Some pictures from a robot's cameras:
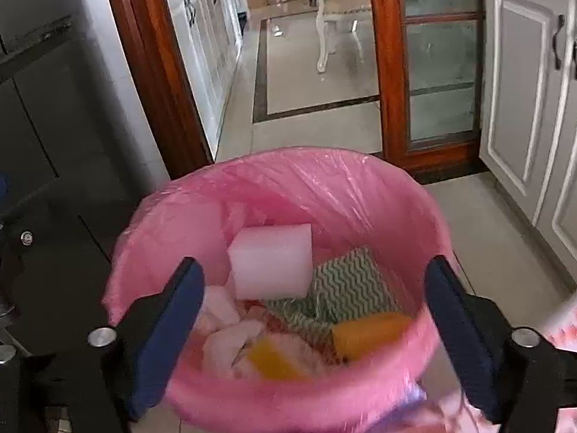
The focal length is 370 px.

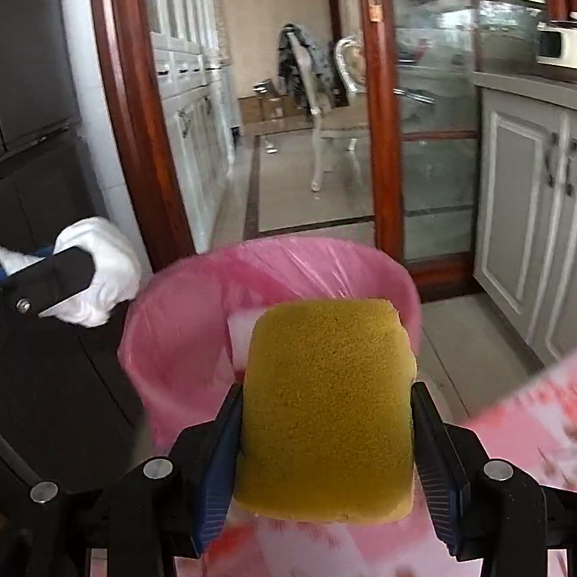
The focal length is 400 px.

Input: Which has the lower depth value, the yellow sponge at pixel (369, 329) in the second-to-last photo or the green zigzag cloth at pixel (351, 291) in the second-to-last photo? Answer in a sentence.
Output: I'd say the yellow sponge.
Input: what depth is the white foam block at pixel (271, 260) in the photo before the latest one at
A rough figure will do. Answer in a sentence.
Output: The camera is 31 centimetres from the white foam block at pixel (271, 260) in the photo before the latest one.
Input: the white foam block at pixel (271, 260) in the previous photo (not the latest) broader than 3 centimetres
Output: Yes
